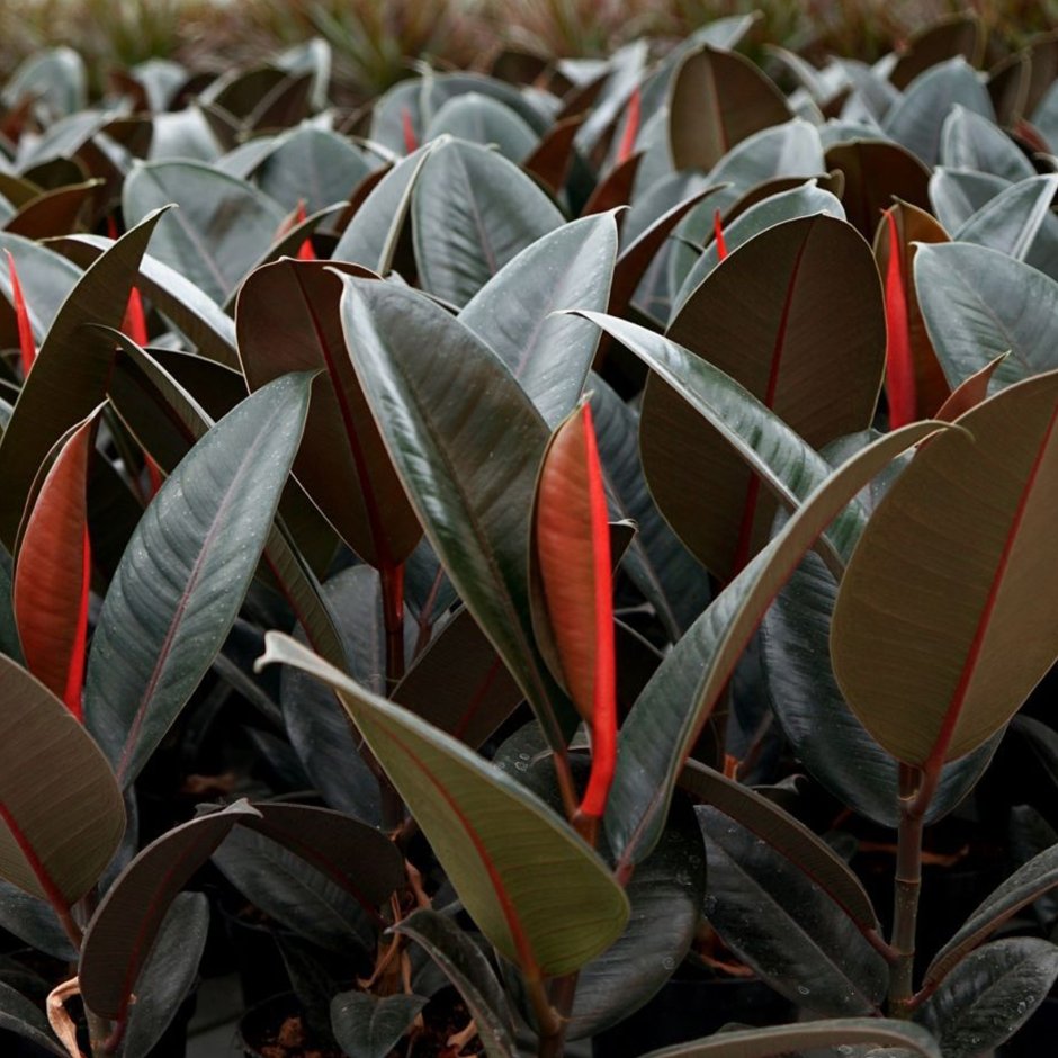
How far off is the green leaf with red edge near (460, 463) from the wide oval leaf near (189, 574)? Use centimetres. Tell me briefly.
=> About 14.5 centimeters, straight-line.
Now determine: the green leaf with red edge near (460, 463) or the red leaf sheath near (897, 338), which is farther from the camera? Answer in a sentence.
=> The red leaf sheath sits farther back.
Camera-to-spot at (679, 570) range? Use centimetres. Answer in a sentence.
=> The spot at (679, 570) sits about 114.2 centimeters away.
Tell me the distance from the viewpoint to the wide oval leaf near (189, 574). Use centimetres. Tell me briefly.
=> Estimated at 97.6 centimeters.
